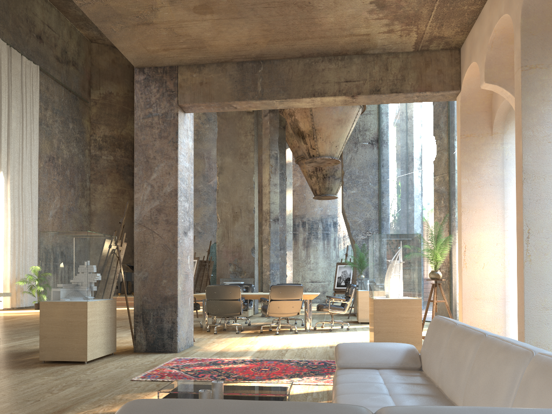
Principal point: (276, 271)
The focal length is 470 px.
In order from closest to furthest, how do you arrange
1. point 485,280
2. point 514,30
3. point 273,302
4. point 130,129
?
point 514,30
point 485,280
point 273,302
point 130,129

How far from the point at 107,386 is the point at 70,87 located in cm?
1866

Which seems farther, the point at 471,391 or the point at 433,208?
the point at 433,208

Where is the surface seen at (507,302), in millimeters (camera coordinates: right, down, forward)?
(11965, 1606, 24482)

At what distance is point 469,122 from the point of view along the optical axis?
19.5 ft

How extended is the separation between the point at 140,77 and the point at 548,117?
4.97 metres

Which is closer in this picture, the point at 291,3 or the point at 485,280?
the point at 291,3

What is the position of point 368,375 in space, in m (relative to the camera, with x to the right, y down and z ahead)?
(0.58, 0.65, 2.93)

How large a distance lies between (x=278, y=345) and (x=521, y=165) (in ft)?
13.6

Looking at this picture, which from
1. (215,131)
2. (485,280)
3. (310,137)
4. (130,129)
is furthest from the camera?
(130,129)

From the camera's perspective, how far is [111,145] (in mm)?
21423

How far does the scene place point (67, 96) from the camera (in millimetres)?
19166

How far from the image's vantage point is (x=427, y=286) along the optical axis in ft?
90.3

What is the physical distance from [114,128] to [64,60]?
337 cm

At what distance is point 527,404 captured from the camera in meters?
1.51

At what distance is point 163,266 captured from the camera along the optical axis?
20.8 ft

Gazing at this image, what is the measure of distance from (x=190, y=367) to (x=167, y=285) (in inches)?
59.0

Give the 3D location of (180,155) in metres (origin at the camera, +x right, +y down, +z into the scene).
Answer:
(-1.30, -1.57, 6.46)

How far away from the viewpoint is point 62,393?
4051mm

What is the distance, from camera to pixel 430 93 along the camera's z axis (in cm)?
599

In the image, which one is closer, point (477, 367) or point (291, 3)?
point (477, 367)

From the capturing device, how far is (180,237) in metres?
6.44

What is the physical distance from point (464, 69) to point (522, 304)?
324cm
